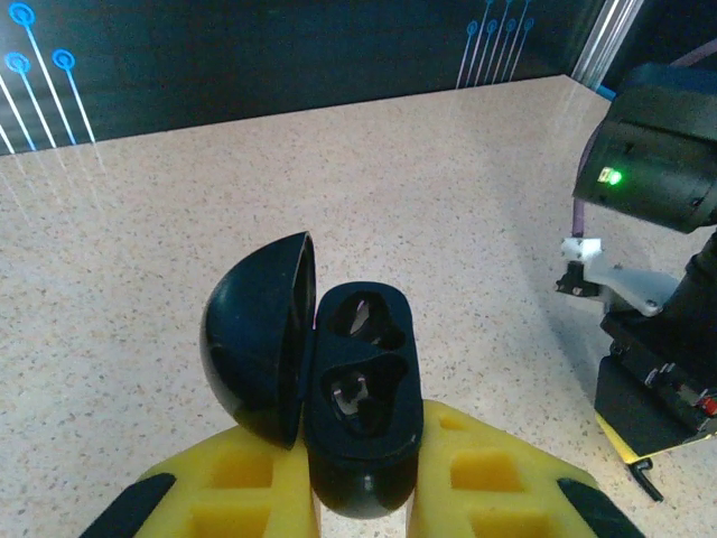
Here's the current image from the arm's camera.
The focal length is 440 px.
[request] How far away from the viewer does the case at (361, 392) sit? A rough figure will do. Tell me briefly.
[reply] The camera is separated from the case at (361, 392) by 8 centimeters.
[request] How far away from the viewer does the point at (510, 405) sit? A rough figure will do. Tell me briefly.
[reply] The camera is separated from the point at (510, 405) by 31 centimeters.
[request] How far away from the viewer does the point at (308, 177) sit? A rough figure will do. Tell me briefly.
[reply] The camera is separated from the point at (308, 177) by 47 centimeters.
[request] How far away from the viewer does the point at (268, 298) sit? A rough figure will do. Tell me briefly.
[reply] The camera is separated from the point at (268, 298) by 7 centimeters.
